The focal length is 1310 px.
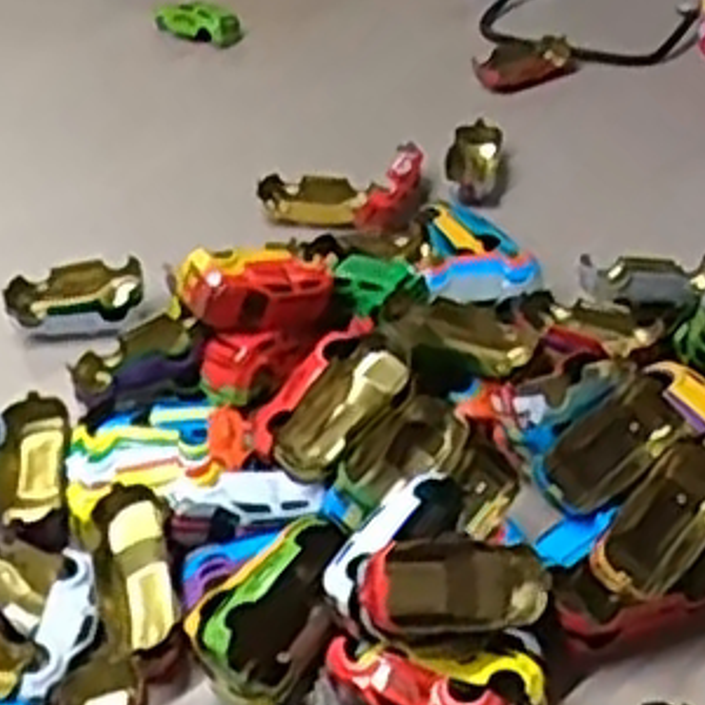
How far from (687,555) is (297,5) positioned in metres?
0.543

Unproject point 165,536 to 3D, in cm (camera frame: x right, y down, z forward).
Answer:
(-6.9, 6.8, 49.4)

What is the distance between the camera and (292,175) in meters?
0.714

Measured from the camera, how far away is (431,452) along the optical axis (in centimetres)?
53.2

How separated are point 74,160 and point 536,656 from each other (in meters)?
0.448

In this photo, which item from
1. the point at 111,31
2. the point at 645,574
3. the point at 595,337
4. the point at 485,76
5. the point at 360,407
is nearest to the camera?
the point at 645,574

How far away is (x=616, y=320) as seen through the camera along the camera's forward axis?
0.581 metres

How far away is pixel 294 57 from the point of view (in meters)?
0.853

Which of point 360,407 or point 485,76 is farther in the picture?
point 485,76

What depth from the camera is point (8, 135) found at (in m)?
0.791

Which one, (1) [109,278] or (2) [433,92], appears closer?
(1) [109,278]

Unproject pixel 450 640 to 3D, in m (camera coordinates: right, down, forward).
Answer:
(0.032, 0.095, 0.441)

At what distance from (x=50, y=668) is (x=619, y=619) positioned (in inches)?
7.67

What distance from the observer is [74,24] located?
0.900 metres

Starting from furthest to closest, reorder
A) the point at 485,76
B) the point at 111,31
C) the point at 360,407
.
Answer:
1. the point at 111,31
2. the point at 485,76
3. the point at 360,407

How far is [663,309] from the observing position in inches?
22.46

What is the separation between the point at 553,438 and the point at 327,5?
471 millimetres

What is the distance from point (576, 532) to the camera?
19.22 inches

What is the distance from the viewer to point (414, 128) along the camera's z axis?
2.535ft

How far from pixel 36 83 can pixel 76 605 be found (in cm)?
46.0

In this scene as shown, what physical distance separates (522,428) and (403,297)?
0.087 m

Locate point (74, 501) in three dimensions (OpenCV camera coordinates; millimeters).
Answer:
(-107, 57, 511)

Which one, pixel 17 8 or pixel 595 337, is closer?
pixel 595 337
